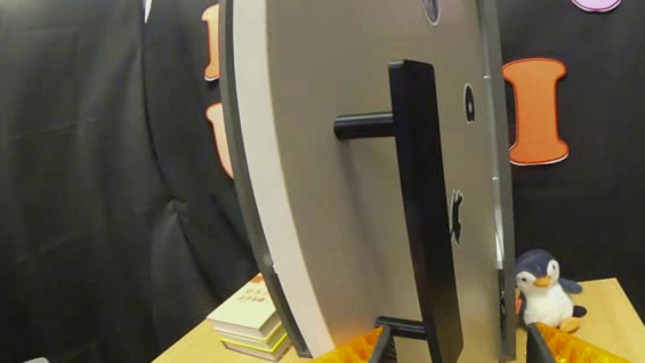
Find the real distance, not the image one, between the spot at pixel (x=593, y=167) and the spot at pixel (x=194, y=362). Answer in centimetres. Answer in JSON. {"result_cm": 114.6}
How far does the camera sit from the spot at pixel (x=582, y=113) (centimetres)? Answer in JSON. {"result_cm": 71.1}
I need the depth offset of the spot at pixel (x=176, y=290) relative to the spot at pixel (x=636, y=251), please. Answer in centimetres. Answer in JSON. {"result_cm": 54.8}
How far off is the spot at pixel (x=593, y=167) from whoever took this picture (centimetres)? Answer in JSON. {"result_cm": 72.7}
Could you estimate how far the spot at pixel (x=194, y=362) is from the camera (centimetres)? Answer in JSON. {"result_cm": 80.4}
If I'm looking through this camera, how far away is the spot at pixel (x=601, y=207) (centimetres)? Answer in JSON. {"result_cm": 73.6}
What depth does the camera see the spot at pixel (x=613, y=143) at (centimetres)? Answer in JSON. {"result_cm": 68.3}
